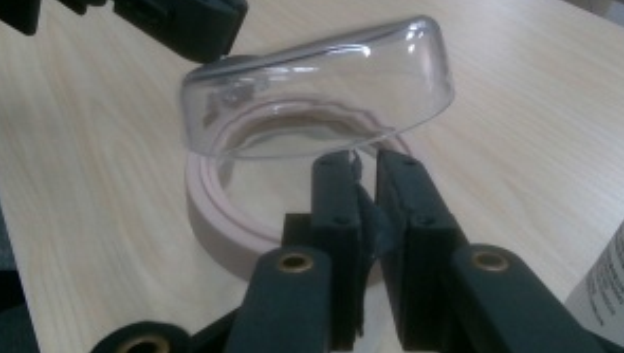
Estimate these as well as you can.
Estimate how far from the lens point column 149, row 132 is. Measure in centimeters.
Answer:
29.6
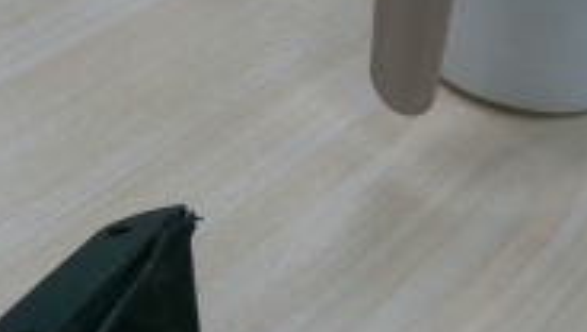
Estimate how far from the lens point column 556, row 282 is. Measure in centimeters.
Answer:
15.1
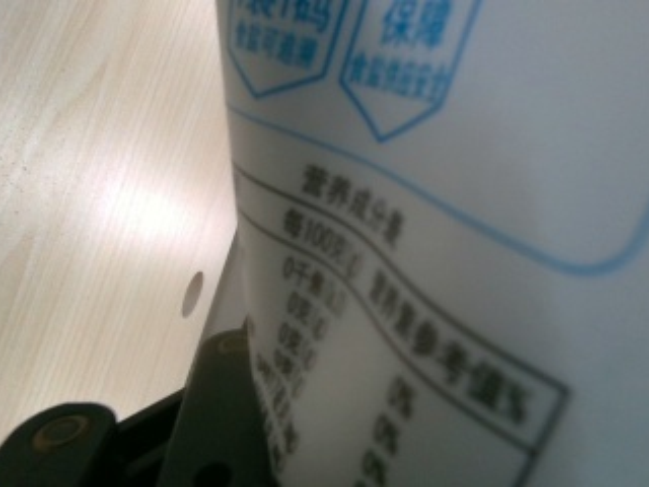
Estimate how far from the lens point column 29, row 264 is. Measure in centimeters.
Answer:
20.0
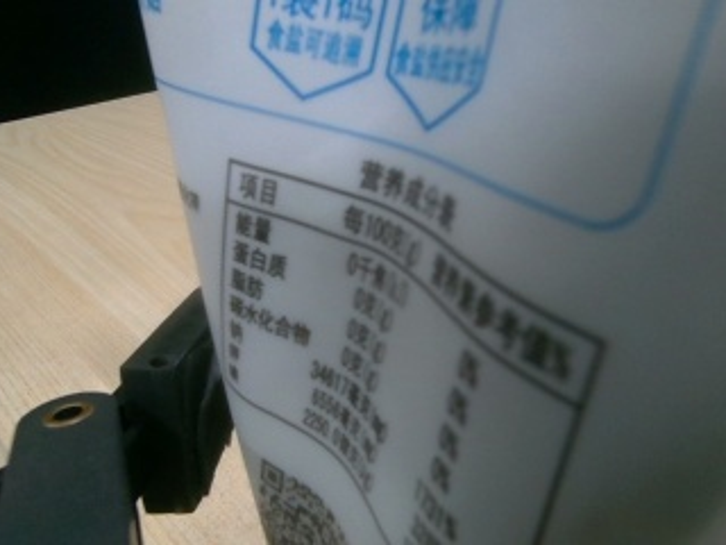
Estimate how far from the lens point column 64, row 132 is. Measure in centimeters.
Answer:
45.7
